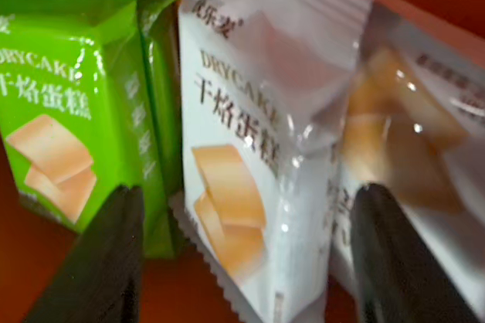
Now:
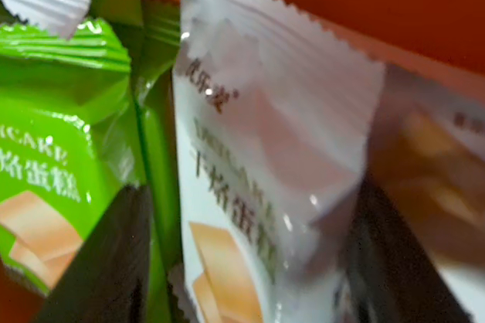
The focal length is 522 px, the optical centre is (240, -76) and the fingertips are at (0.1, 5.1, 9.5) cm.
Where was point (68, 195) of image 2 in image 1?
[80, 114]
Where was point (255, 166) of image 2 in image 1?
[260, 79]
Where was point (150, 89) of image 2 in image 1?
[154, 21]
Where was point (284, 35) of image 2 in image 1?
out of view
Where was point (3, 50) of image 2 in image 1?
out of view
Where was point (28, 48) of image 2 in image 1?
out of view
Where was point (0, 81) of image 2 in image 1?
[20, 10]
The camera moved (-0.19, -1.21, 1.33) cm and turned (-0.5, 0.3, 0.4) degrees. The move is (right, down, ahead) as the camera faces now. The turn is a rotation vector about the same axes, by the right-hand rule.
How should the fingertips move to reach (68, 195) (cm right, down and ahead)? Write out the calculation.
Match in image 1: (80, 114)
Lens distortion: small
Corrected for the turn = (80, 114) rotated by (0.5, -0.3, -0.4) degrees = (79, 110)
Parallax in y = 110 - 195 = -85 px
Pixels from centre = 110 - (-76) = 186 px
Depth = (focal length × move down - pixels from centre × move ahead) / parallax = (522 × (-1.21) - 186 × 1.33) / (-85) = (-631.62 - 247.38) / (-85) = -879 / (-85) = 10.3 cm
Right of the camera ≈ -3.4 cm
Down from the camera ≈ 5.0 cm
Offset = (right, down, depth) - fingertips = (-3.4, 5.0, 10.3) - (0.1, 5.1, 9.5) = (-3.5, -0.1, 0.8) cm
Would the fingertips close on that exact spot? maybe
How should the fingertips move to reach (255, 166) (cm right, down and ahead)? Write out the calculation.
Match in image 1: (260, 79)
Lens distortion: small
Corrected for the turn = (260, 79) rotated by (0.5, -0.3, -0.4) degrees = (258, 74)
Parallax in y = 74 - 166 = -92 px
Pixels from centre = 74 - (-76) = 150 px
Depth = (focal length × move down - pixels from centre × move ahead) / parallax = (522 × (-1.21) - 150 × 1.33) / (-92) = (-631.62 - 199.5) / (-92) = -831.12 / (-92) = 9.0 cm
Right of the camera ≈ 0.3 cm
Down from the camera ≈ 3.9 cm
Offset = (right, down, depth) - fingertips = (0.3, 3.9, 9.0) - (0.1, 5.1, 9.5) = (0.2, -1.2, -0.5) cm
Would the fingertips close on that exact spot? maybe
